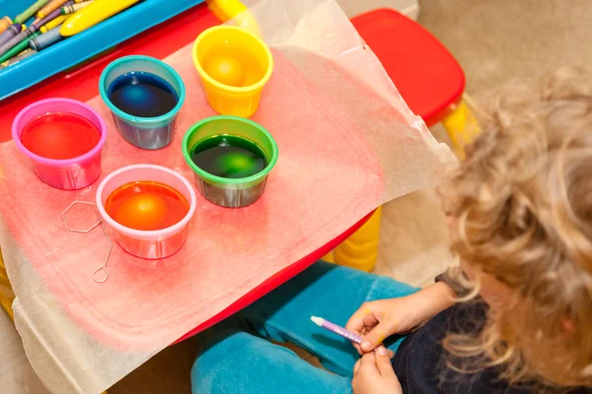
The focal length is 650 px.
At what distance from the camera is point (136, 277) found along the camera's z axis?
0.66 meters

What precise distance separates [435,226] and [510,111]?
0.84 meters

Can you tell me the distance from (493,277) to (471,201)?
0.22 ft

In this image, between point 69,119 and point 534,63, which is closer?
point 69,119

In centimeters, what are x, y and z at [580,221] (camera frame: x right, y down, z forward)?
(20, 2, 45)

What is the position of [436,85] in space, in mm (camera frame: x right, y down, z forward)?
(222, -177, 1022)

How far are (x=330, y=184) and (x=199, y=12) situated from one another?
1.01ft

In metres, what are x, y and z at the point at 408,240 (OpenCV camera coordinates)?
(0.23, 0.09, 1.32)

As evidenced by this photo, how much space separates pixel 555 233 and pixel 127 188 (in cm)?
43

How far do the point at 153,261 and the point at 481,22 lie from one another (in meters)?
1.31

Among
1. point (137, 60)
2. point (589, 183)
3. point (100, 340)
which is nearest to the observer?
point (589, 183)

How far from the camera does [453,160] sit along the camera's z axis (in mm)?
810

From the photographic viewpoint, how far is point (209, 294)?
0.66 meters

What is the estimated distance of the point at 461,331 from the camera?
668 mm

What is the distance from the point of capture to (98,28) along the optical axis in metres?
0.75

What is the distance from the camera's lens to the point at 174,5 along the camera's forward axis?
82 cm

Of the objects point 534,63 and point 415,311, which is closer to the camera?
point 415,311

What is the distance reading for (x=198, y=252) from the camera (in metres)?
0.69

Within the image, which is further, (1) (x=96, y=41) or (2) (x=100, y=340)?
(1) (x=96, y=41)

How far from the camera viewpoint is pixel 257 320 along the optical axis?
0.86 metres

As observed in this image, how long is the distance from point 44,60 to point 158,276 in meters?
0.29

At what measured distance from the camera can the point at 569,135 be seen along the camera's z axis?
461mm

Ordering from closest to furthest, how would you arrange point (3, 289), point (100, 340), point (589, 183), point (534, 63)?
point (589, 183) < point (100, 340) < point (3, 289) < point (534, 63)
